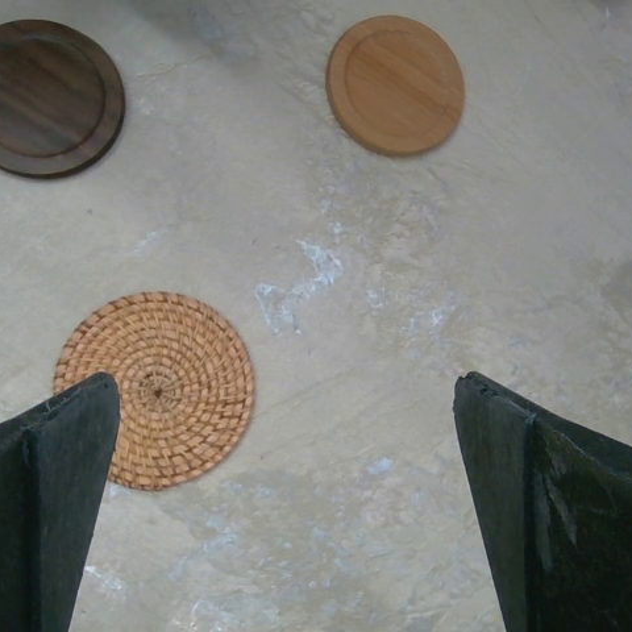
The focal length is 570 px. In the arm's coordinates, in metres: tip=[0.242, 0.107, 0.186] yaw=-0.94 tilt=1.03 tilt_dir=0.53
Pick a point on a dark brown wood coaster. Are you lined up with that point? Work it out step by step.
Dark brown wood coaster: pixel (38, 104)
Going straight down, the gripper lands at: (235, 389)
Error right in the image ≈ -0.111 m
Error up in the image ≈ 0.154 m
Image right, in the arm's axes = (cos(yaw), sin(yaw)) = (cos(-0.94), sin(-0.94)) = (0.590, -0.808)
Image up, in the arm's axes = (-sin(yaw), cos(yaw)) = (0.808, 0.590)
Move = error right × image right + error up × image up = -0.111 × (0.590, -0.808) + 0.154 × (0.808, 0.590) = (0.059, 0.181) m
Target = tip + move = (0.242, 0.107) + (0.059, 0.181) = (0.301, 0.288) m
Distance to move = √(0.059² + 0.181²) = 0.190 m
Lined up (within 0.02 m)? 0.190 ≥ 0.02, so no
